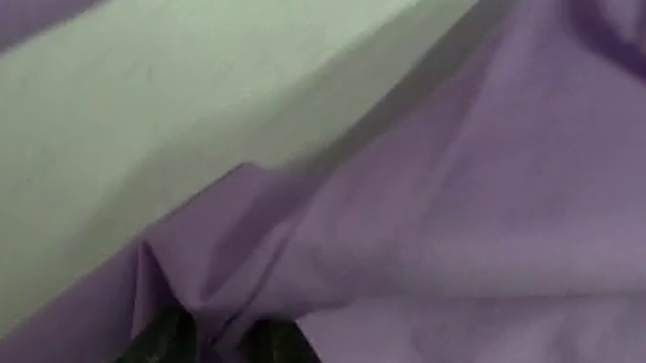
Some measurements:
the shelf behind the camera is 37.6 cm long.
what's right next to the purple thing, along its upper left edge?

a pale, whitish surface

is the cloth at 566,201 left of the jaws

no

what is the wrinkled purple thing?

it's a piece of cloth.

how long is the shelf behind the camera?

37.6 cm

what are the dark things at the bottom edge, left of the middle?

probably the gripper's fingers

